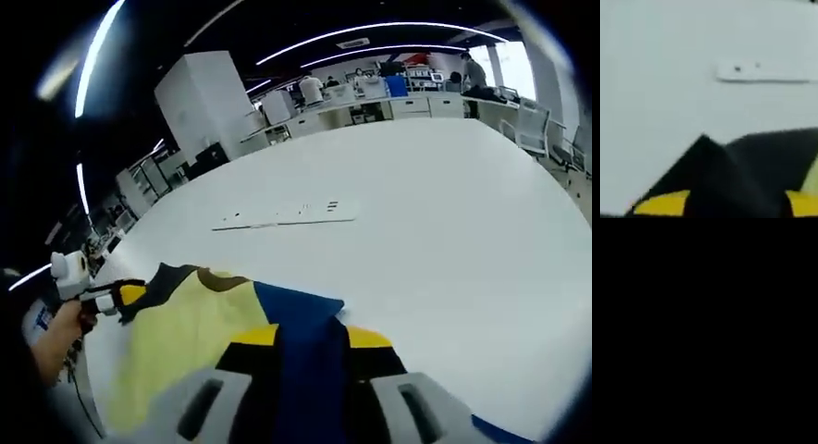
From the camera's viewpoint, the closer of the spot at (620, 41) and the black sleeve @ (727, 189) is the black sleeve @ (727, 189).
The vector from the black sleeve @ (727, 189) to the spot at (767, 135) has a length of 7.3 centimeters.
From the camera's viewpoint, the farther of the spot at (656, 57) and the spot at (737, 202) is the spot at (656, 57).
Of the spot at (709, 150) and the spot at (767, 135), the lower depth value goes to the spot at (709, 150).
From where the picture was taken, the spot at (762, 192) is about 13.9 centimeters away.
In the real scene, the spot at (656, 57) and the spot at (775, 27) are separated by 29.0 centimeters, point to point.
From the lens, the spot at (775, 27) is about 47.1 centimeters away.
